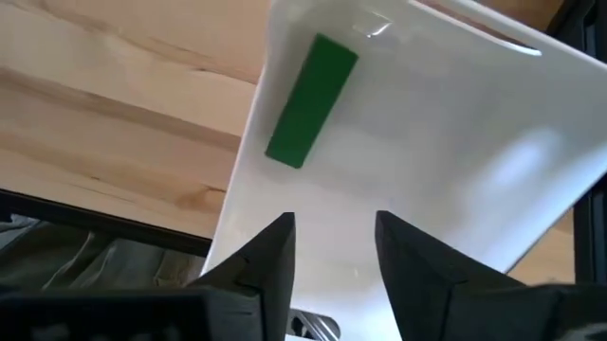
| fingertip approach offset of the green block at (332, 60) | 8.1 cm |
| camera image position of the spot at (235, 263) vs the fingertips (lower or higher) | Lower |
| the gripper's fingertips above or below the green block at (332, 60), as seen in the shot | Below |
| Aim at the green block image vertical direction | Up |
